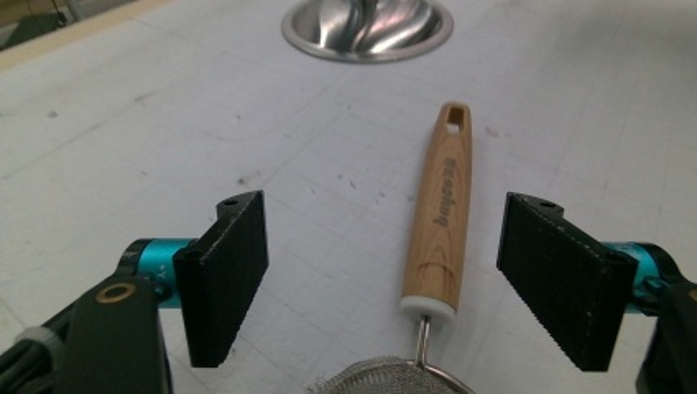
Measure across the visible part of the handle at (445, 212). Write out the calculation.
Physical size ~ 2.2 cm
Edge pixels: (416, 209), (467, 215)
Apparent size = sqrt((467 - 416)**2 + (215 - 209)**2) = 51 px
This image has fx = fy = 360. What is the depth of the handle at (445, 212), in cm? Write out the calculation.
Depth = focal length * physical size / apparent size = 360 * 2.2 / 51 = 15.5 cm
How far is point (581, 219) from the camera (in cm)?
17.1
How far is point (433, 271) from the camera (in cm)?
13.5
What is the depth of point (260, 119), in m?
0.230
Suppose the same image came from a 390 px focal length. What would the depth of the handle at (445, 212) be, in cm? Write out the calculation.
Depth = focal length * physical size / apparent size = 390 * 2.2 / 51 = 16.8 cm
